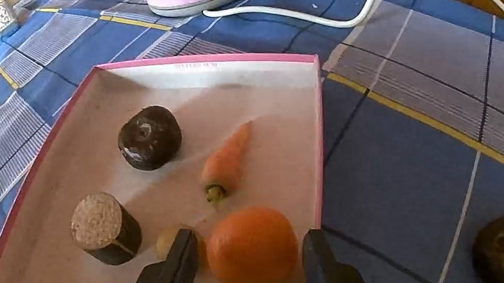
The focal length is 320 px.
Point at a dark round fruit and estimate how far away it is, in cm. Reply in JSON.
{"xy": [152, 136], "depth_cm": 18.6}
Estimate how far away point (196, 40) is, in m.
0.287
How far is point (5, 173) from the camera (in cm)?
22.8
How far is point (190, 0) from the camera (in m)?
0.308
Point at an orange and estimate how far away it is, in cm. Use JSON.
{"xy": [252, 247], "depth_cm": 12.5}
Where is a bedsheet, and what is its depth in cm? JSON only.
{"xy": [455, 124], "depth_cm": 19.1}
